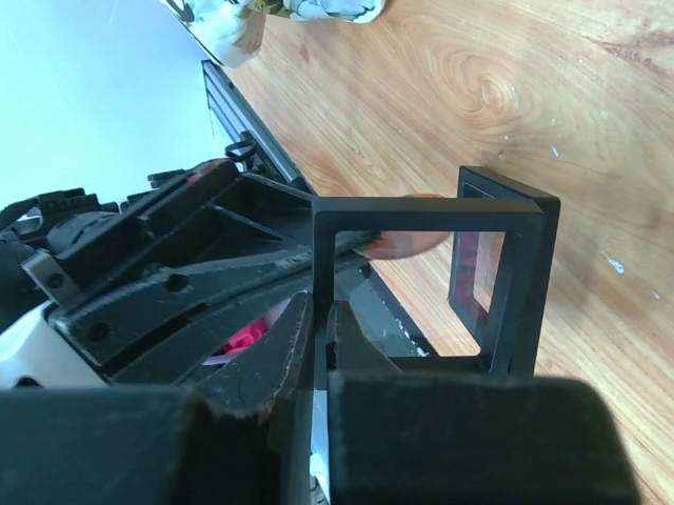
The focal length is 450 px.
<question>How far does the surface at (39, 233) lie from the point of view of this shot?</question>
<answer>267 millimeters</answer>
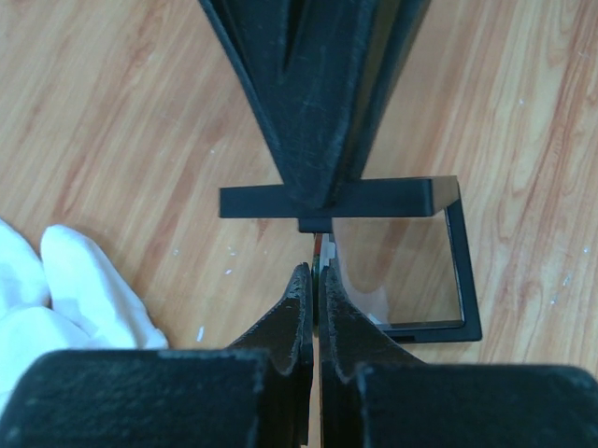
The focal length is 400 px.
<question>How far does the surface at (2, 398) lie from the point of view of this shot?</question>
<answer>209 millimeters</answer>
